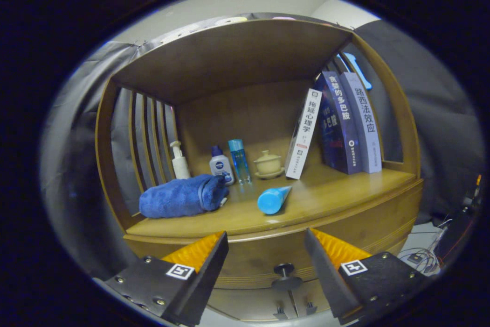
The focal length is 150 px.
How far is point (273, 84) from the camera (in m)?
0.457
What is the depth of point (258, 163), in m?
0.412
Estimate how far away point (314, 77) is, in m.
0.429
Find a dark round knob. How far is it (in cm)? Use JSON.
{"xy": [284, 270], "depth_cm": 15.9}
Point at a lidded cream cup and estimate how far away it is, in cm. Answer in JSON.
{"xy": [268, 164], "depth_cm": 40.5}
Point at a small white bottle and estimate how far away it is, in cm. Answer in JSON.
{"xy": [221, 166], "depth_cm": 43.7}
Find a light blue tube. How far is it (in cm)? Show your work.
Location: (273, 199)
Edges: (262, 192), (284, 203)
Span in pixels = √((284 - 262)² + (203 - 192)²) = 25 px
Real span ≈ 3.2 cm
Distance from the camera = focal length · real span / span in pixels = 150 · 3.2 / 25 = 19.2 cm
